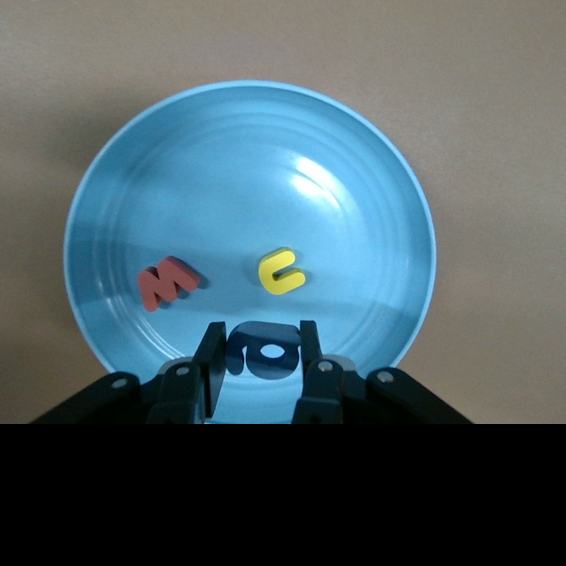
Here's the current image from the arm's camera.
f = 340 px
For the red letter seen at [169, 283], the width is 0.023 m.
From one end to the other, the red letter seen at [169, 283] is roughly 0.032 m.
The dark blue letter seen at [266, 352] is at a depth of 0.143 m.
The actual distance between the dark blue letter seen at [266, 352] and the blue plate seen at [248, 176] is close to 0.094 m.
